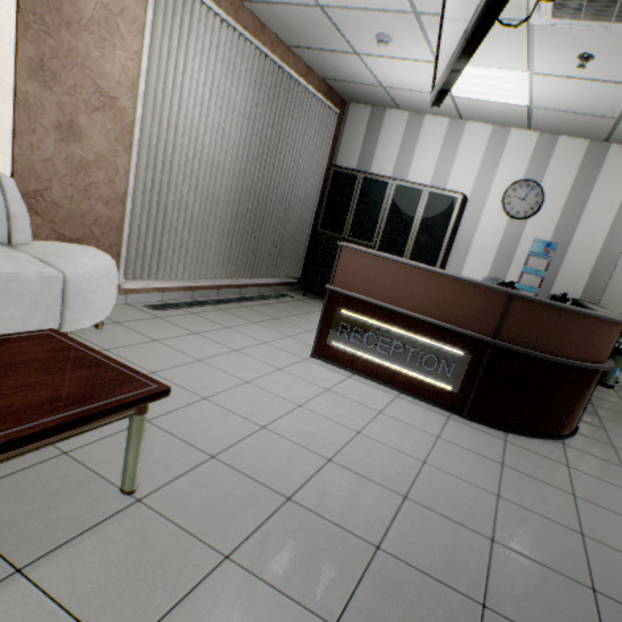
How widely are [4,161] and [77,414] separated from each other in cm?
280

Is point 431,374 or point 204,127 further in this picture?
point 204,127

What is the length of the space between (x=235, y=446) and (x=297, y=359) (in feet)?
5.98

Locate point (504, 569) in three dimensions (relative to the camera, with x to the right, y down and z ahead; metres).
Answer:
(0.95, 1.27, 1.91)

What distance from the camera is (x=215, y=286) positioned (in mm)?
5917

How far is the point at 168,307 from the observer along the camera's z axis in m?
4.85

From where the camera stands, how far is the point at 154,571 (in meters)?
1.52

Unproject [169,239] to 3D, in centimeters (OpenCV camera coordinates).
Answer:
(-155, -76, 483)

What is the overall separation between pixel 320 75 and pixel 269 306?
3.46 metres

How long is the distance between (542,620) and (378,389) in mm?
2366

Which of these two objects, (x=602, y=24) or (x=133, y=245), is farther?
(x=133, y=245)

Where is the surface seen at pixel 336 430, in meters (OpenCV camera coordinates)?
(0.19, 0.86, 2.93)

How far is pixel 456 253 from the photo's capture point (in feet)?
22.5

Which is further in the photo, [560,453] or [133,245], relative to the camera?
[133,245]

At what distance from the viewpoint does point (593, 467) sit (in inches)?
131

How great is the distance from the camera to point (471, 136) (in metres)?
6.65

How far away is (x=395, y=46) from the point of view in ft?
15.9

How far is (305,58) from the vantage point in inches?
237

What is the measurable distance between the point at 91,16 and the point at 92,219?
1562mm

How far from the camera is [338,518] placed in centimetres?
202

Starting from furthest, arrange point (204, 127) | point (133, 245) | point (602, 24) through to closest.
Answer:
point (204, 127), point (133, 245), point (602, 24)

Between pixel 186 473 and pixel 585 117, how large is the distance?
595cm

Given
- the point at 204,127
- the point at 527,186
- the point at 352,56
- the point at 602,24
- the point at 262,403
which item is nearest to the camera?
the point at 262,403
